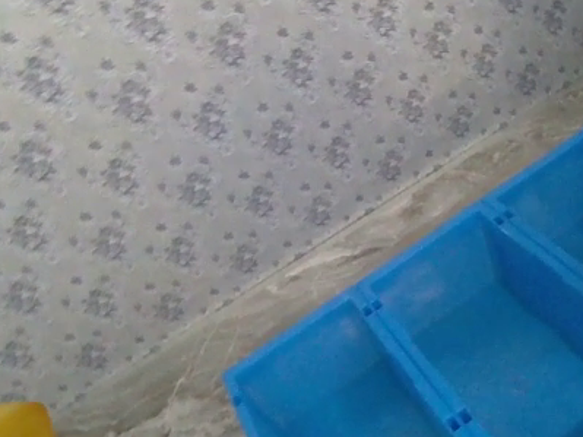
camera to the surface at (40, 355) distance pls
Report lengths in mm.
729 millimeters
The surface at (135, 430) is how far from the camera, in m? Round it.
0.69 meters
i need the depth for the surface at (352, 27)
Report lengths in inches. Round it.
26 inches
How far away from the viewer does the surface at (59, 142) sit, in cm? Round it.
60 centimeters
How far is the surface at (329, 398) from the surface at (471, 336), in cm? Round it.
16 centimeters
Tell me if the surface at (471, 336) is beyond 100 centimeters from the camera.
No
